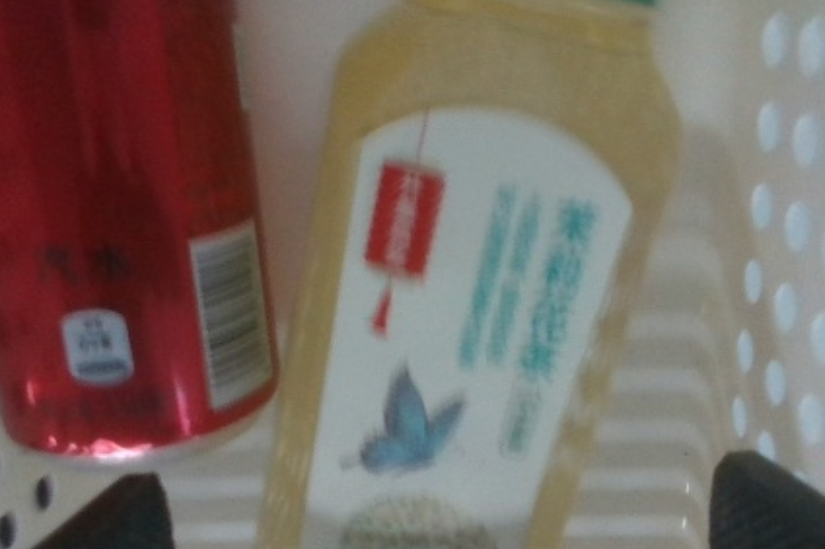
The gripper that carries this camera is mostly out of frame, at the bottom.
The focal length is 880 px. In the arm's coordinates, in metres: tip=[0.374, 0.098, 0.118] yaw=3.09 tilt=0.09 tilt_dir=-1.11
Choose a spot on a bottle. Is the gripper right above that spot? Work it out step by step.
Bottle: at (504, 133)
Spot straight below the gripper: (453, 365)
Gap right in the picture ≈ 0.012 m
Gap up in the picture ≈ 0.047 m
Picture right, in the arm's axes = (cos(yaw), sin(yaw)) = (cos(3.09), sin(3.09)) = (-0.999, 0.052)
Picture up, in the arm's axes = (-sin(yaw), cos(yaw)) = (-0.052, -0.999)
Move = gap right × picture right + gap up × picture up = 0.012 × (-0.999, 0.052) + 0.047 × (-0.052, -0.999) = (-0.014, -0.046) m
Target = tip + move = (0.374, 0.098) + (-0.014, -0.046) = (0.360, 0.052) m
Length of the move = √((-0.014)² + (-0.046)²) = 0.048 m
Lined up (within 0.02 m)? 0.048 ≥ 0.02, so no
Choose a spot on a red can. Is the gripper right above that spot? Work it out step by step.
Red can: at (76, 45)
Spot straight below the gripper: (453, 365)
Gap right in the picture ≈ -0.060 m
Gap up in the picture ≈ 0.066 m
Picture right, in the arm's axes = (cos(yaw), sin(yaw)) = (cos(3.09), sin(3.09)) = (-0.999, 0.052)
Picture up, in the arm's axes = (-sin(yaw), cos(yaw)) = (-0.052, -0.999)
Move = gap right × picture right + gap up × picture up = -0.060 × (-0.999, 0.052) + 0.066 × (-0.052, -0.999) = (0.057, -0.069) m
Target = tip + move = (0.374, 0.098) + (0.057, -0.069) = (0.431, 0.029) m
Length of the move = √(0.057² + (-0.069)²) = 0.089 m
Lined up (within 0.02 m)? 0.089 ≥ 0.02, so no
